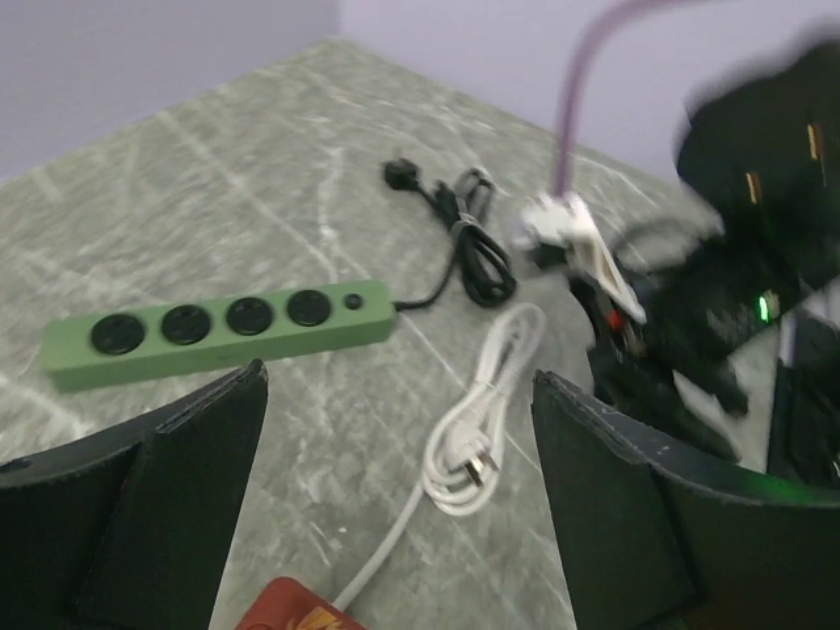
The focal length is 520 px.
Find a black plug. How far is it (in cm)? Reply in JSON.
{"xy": [400, 173], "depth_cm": 54.9}
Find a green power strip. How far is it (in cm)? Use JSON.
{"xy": [159, 341], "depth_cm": 36.2}
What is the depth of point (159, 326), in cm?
36.7
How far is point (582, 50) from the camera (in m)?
0.647
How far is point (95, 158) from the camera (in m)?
0.518
